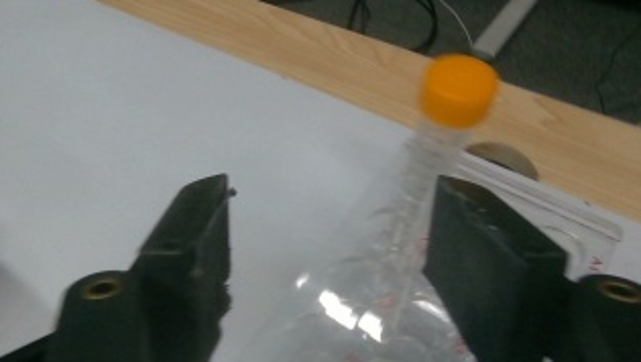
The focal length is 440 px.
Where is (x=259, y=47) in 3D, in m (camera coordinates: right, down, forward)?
(-0.052, -0.112, 0.371)

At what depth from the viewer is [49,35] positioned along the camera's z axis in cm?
35.5

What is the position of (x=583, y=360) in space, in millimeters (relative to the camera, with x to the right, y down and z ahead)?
(36, 25, 63)

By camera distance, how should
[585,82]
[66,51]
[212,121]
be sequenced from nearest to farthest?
[212,121]
[66,51]
[585,82]

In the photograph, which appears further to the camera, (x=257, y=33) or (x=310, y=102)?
(x=257, y=33)

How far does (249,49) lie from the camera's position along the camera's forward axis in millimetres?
370

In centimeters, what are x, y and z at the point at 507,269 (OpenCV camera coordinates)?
(3.0, 1.4, 7.3)

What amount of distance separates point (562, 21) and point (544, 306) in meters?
1.603

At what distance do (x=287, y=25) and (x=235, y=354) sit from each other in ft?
0.952

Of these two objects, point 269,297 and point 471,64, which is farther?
point 269,297

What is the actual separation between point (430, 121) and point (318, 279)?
0.113 meters

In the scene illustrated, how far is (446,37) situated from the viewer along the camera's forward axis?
1.383 metres

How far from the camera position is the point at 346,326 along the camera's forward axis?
0.658 feet

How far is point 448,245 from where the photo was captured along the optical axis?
0.093 metres

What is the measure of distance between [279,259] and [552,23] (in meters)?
1.488

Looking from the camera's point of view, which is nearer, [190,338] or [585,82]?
[190,338]

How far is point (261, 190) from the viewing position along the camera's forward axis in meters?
0.254

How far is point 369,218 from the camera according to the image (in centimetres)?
24.1

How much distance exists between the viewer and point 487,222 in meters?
0.081

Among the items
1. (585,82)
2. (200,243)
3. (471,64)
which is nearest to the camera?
(200,243)

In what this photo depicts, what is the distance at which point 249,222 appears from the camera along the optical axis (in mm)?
240

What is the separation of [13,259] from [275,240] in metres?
0.144

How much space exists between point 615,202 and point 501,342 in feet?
0.802
